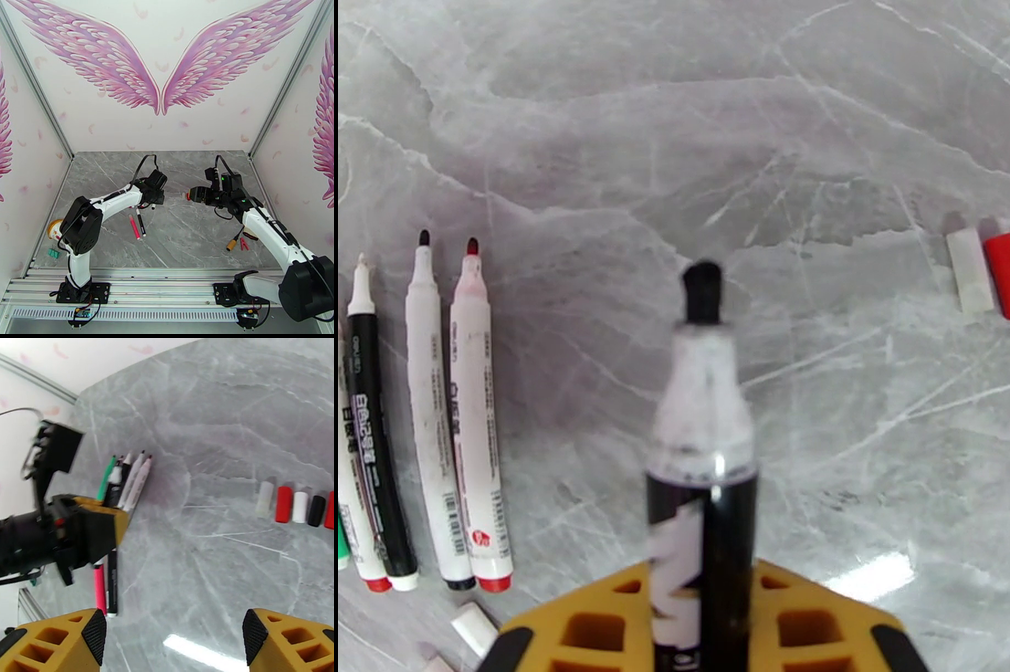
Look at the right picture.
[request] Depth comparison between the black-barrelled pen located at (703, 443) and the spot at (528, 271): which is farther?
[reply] the spot at (528, 271)
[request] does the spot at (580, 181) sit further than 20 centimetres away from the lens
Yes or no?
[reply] no
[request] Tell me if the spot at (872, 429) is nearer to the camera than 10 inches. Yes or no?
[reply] yes
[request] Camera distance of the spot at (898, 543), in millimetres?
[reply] around 163 millimetres
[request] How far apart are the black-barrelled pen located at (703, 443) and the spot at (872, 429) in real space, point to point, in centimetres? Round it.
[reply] around 14 centimetres
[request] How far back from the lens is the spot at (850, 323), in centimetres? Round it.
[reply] around 17 centimetres
